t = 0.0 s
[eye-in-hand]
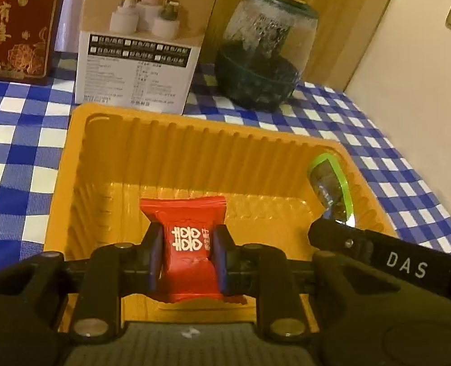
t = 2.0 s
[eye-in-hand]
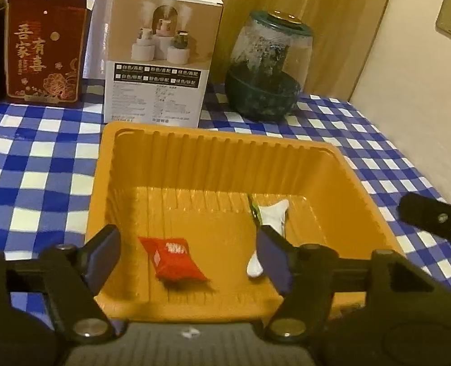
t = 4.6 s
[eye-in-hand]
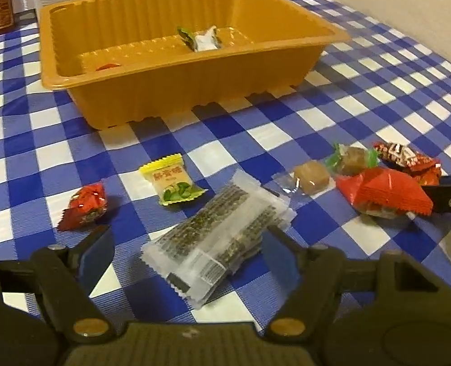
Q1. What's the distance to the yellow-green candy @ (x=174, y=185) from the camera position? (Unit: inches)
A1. The camera is 8.6 inches from the yellow-green candy @ (x=174, y=185).

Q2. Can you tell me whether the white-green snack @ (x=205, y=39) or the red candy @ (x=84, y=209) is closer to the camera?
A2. That would be the red candy.

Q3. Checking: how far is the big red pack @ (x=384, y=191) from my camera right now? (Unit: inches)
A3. Its depth is about 7.4 inches.

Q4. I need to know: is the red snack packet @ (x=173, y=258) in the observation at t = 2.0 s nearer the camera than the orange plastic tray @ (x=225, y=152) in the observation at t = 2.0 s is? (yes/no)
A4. Yes

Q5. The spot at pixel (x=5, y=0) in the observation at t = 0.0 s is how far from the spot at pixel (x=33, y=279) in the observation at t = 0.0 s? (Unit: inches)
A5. approx 13.4 inches

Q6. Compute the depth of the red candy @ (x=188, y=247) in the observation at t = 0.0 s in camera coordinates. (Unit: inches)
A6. Approximately 5.7 inches.

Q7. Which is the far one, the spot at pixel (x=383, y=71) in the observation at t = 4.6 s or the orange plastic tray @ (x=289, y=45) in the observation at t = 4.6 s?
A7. Looks like the spot at pixel (x=383, y=71) in the observation at t = 4.6 s.

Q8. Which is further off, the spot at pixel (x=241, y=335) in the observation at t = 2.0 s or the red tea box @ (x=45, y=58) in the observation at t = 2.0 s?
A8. It would be the red tea box @ (x=45, y=58) in the observation at t = 2.0 s.

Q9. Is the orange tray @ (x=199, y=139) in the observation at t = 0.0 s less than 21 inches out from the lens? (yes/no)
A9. Yes

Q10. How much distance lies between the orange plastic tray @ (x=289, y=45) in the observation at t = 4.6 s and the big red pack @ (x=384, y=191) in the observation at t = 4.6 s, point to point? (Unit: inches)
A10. About 5.7 inches, straight-line.

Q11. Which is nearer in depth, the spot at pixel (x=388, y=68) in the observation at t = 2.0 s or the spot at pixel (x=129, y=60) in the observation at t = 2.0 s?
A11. It's the spot at pixel (x=129, y=60) in the observation at t = 2.0 s.

